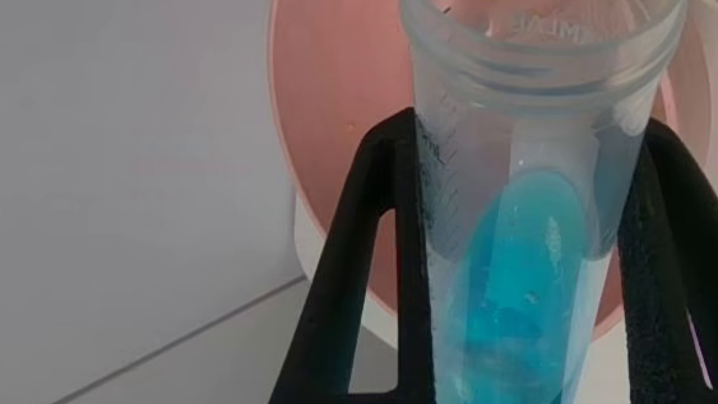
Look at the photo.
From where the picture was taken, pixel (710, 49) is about 252 mm away.
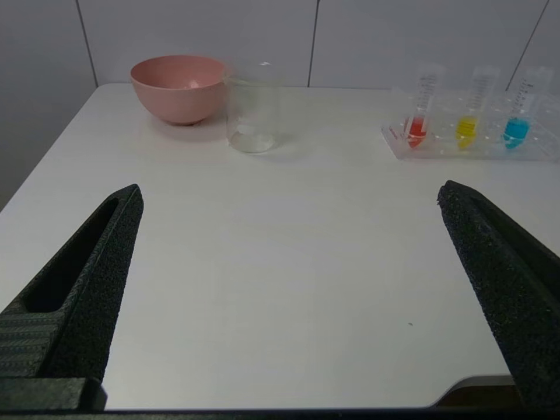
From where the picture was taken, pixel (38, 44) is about 635 mm away.
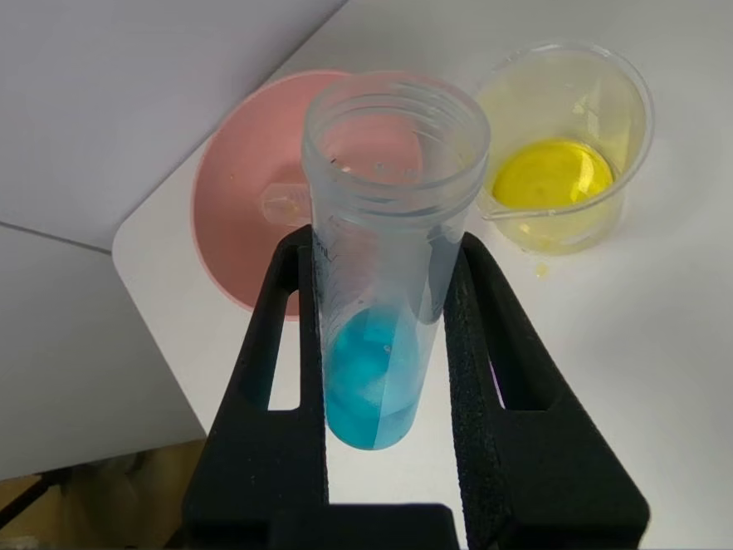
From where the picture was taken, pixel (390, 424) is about 143 mm away.
